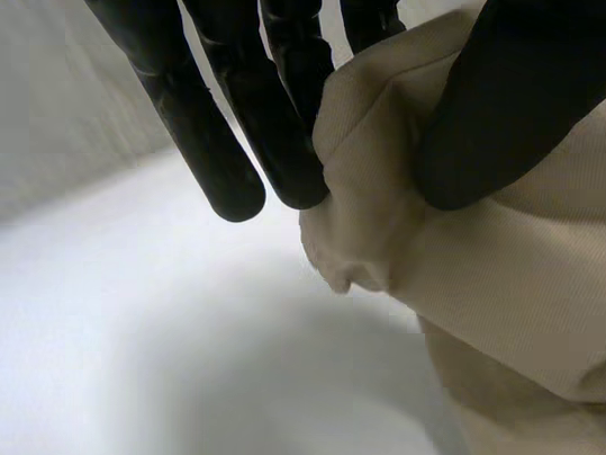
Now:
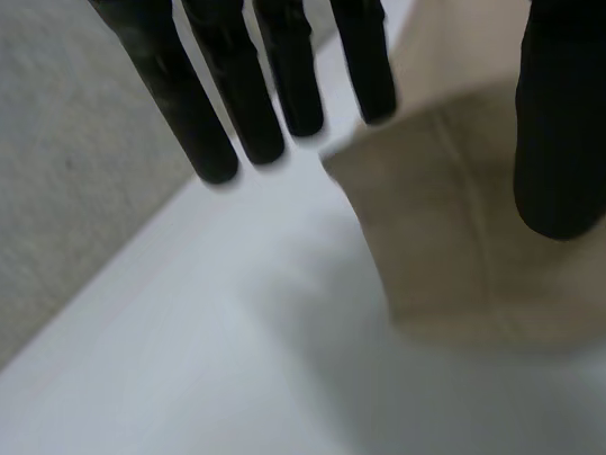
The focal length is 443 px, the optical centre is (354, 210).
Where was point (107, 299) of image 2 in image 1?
out of view
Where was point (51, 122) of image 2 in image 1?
out of view
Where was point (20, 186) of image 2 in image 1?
out of view
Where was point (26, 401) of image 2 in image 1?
out of view
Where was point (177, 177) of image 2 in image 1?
[7, 219]
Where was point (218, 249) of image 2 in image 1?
[3, 319]
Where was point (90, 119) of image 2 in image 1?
out of view
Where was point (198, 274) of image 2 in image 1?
out of view
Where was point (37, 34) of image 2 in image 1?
out of view
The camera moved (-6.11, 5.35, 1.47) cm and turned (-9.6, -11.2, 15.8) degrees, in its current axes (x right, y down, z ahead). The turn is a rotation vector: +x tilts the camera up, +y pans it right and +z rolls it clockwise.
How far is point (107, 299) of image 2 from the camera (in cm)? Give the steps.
Match in image 1: out of view, so can't triangulate
Estimated depth ≈ 43.9 cm
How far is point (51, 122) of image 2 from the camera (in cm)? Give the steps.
Match in image 1: out of view, so can't triangulate
Estimated depth ≈ 44.7 cm
